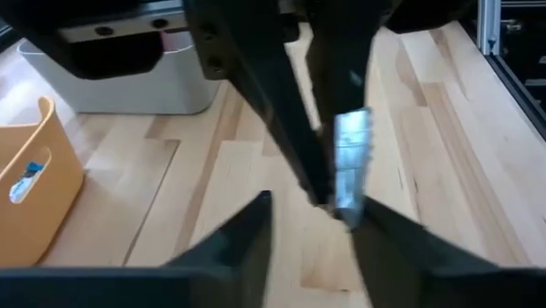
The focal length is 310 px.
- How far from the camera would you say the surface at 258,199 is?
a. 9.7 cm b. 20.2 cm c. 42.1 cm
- a.
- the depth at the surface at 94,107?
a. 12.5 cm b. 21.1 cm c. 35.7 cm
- c.
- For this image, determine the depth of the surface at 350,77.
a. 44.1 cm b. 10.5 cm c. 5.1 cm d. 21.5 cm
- b.
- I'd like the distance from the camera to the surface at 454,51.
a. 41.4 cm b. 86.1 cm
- a.
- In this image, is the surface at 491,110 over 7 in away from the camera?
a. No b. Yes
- b.
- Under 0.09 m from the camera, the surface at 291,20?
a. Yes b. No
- b.
